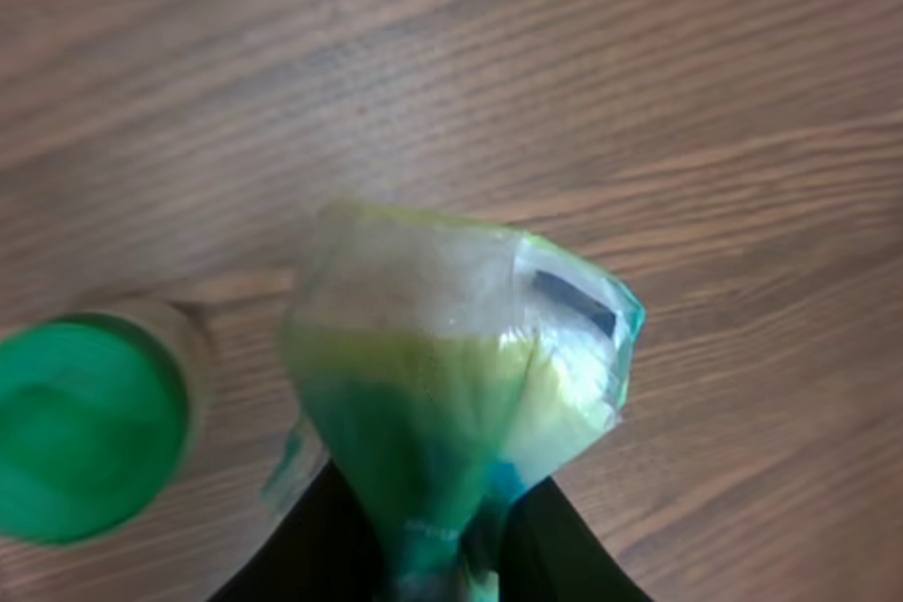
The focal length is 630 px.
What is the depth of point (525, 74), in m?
0.29
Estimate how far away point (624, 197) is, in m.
0.31
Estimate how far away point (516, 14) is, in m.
0.29
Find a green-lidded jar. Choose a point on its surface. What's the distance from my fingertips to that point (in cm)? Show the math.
Where the fingertips would meet: pixel (430, 478), depth ≈ 9.5 cm
Green-lidded jar: pixel (76, 408), depth ≈ 18.2 cm
Forward = object depth - fingertip depth = 18.2 - 9.5 = 8.7 cm
Right of the fingertips ≈ -10.4 cm
Down from the fingertips ≈ 1.1 cm
Total distance = √(forward² + right² + down²) = √(8.7² + (-10.4)² + 1.1²) = 13.6 cm
